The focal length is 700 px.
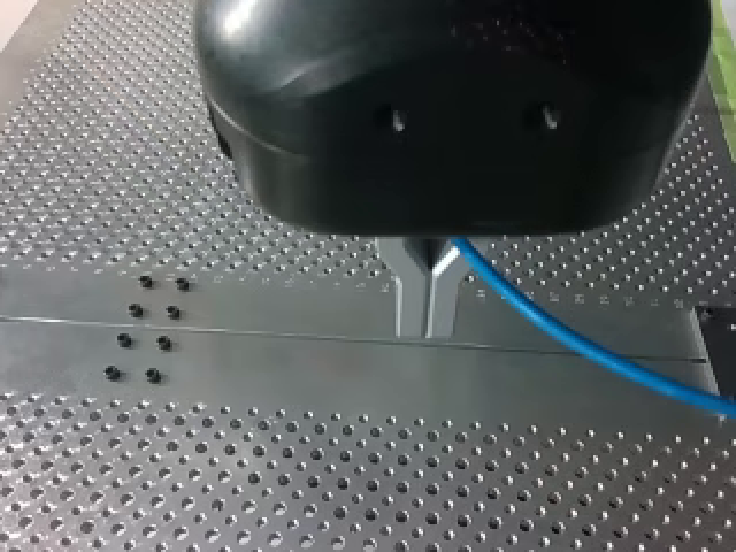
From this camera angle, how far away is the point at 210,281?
0.58 metres

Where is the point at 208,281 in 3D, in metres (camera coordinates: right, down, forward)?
(-0.133, 0.005, 0.581)

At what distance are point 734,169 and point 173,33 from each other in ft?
2.07

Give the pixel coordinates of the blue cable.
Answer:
(587,355)

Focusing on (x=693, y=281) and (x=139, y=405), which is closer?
(x=139, y=405)

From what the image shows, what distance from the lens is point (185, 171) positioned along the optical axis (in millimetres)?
672

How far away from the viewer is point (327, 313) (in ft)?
1.83

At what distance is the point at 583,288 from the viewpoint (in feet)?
1.90

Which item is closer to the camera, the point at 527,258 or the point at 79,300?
the point at 79,300

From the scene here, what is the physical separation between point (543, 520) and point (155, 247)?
38.3 cm

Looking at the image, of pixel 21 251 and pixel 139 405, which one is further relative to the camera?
pixel 21 251

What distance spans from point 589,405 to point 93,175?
0.49 m

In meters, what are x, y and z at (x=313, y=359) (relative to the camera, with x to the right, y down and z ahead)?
(-0.041, 0.064, 0.529)

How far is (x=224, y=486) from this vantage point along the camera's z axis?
1.514 ft

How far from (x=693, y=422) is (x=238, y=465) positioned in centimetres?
32.2

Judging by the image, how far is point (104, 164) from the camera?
0.68 meters

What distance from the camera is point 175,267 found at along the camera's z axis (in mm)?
589

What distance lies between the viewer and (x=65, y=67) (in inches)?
30.89
